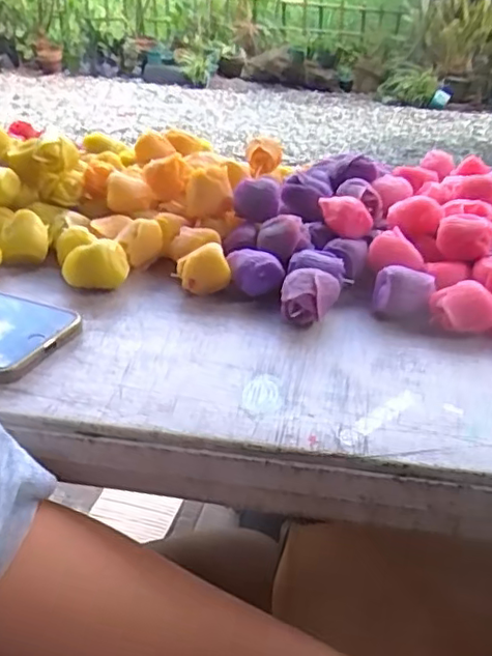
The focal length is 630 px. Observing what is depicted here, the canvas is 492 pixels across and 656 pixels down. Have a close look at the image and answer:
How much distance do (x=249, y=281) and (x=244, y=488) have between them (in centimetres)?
17.7

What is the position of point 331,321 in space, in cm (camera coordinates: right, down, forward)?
(6.4, -0.4, 46.1)

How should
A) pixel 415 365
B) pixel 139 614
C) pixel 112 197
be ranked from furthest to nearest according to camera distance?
pixel 112 197 → pixel 415 365 → pixel 139 614

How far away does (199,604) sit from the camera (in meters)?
0.337

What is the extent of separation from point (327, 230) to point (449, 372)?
170mm

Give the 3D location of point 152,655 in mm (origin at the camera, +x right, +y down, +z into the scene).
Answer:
(-49, 171, 323)

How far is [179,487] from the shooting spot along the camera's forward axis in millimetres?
361

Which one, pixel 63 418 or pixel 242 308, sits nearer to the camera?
pixel 63 418

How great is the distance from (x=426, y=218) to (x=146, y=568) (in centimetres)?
34.3

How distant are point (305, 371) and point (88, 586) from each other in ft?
0.582

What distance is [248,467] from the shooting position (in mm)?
345

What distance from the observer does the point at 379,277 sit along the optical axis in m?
0.466

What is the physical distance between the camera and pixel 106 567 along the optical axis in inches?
13.18

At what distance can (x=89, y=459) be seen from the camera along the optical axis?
36.3cm

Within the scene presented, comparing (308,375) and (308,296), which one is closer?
(308,375)

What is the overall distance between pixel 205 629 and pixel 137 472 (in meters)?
0.094

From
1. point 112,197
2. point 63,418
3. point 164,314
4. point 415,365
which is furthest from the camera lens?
point 112,197

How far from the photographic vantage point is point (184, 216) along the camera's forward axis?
0.554m

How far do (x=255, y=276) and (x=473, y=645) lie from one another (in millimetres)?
314

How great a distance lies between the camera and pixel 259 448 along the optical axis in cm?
34.2

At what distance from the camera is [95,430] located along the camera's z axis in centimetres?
35.9

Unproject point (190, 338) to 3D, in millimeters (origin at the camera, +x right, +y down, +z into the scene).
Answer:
(-38, 7, 434)

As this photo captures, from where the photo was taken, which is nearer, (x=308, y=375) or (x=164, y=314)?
(x=308, y=375)
